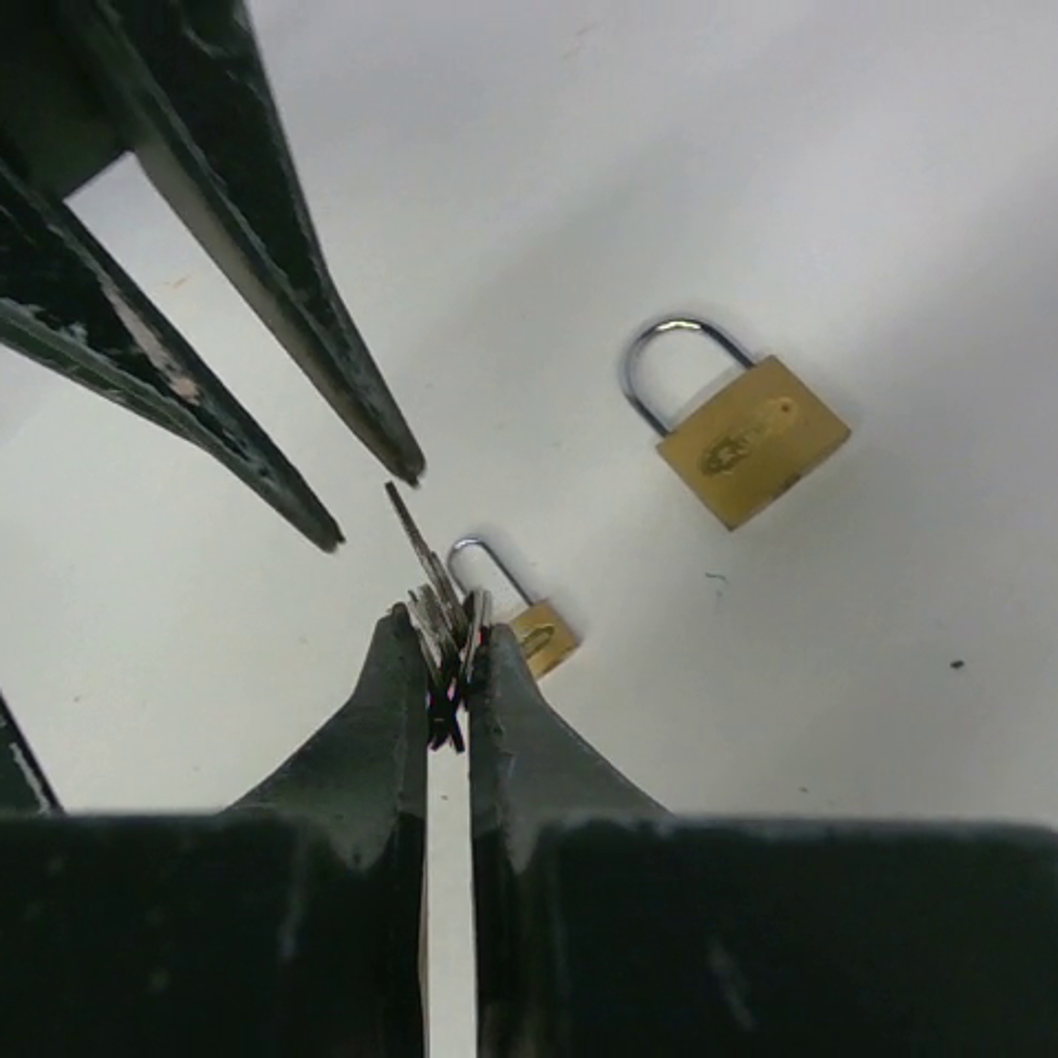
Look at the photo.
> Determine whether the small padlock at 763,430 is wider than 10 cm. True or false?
false
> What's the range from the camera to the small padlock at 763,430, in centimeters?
about 41.4 cm
